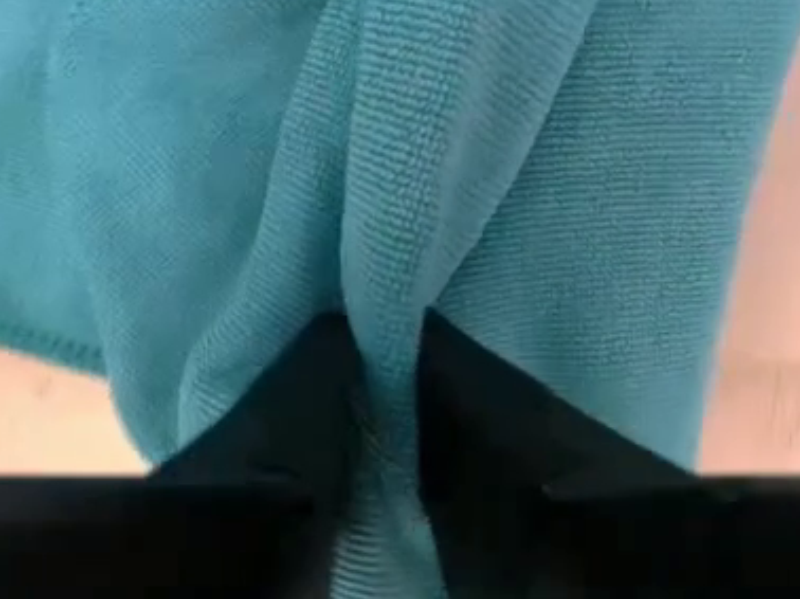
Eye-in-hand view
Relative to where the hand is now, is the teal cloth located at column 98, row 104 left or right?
Left.
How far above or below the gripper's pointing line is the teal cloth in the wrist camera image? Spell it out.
Up four centimetres.
